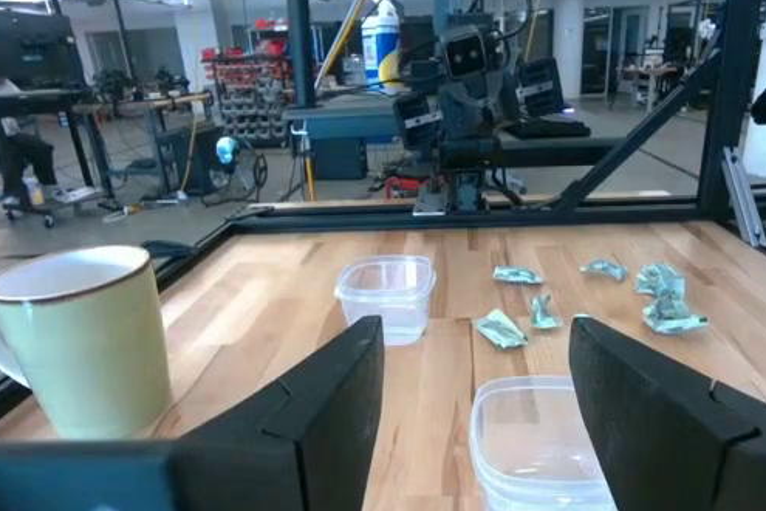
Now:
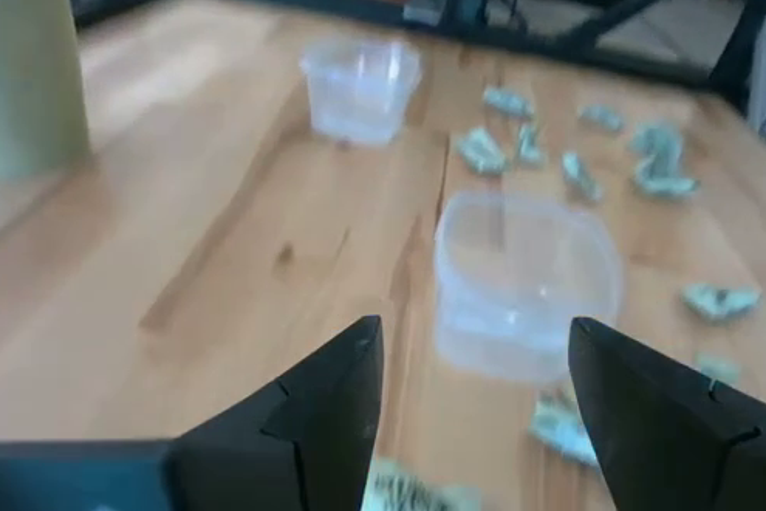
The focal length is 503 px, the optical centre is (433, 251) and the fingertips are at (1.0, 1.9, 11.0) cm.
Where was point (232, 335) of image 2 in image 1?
out of view
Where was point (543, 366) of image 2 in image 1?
out of view
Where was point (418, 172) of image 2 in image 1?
[449, 360]
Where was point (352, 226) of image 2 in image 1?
[399, 427]
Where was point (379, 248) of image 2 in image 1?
[426, 443]
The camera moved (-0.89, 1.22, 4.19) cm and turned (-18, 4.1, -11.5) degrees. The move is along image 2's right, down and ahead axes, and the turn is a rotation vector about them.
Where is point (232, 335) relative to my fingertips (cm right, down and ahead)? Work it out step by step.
Same point in image 1: out of view, so can't triangulate
Depth ≈ 19.9 cm
Right of the camera = (x − centre x) × depth ÷ focal length = (232 − 433) × 19.9 ÷ 503 = -8.0 cm
Down from the camera = (y − centre y) × depth ÷ focal length = (335 − 251) × 19.9 ÷ 503 = 3.3 cm
Offset = (right, down, depth) − fingertips = (-8.0, 3.3, 19.9) − (1.0, 1.9, 11.0) = (-9.0, 1.4, 8.9) cm
Between the fingers? no
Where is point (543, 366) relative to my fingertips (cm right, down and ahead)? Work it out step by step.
Same point in image 1: out of view, so can't triangulate
Depth ≈ 21.1 cm
Right of the camera = (x − centre x) × depth ÷ focal length = (543 − 433) × 21.1 ÷ 503 = 4.6 cm
Down from the camera = (y − centre y) × depth ÷ focal length = (366 − 251) × 21.1 ÷ 503 = 4.8 cm
Offset = (right, down, depth) − fingertips = (4.6, 4.8, 21.1) − (1.0, 1.9, 11.0) = (3.6, 2.9, 10.1) cm
Between the fingers? no
